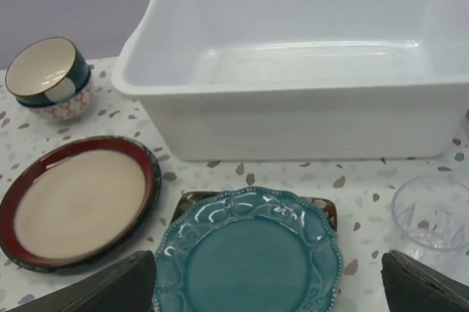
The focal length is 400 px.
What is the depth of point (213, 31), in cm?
65.5
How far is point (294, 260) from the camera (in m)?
0.425
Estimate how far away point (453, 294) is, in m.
0.097
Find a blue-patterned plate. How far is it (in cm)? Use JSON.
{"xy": [249, 263], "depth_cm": 43.1}
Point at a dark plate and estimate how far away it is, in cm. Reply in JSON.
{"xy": [134, 148], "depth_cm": 53.3}
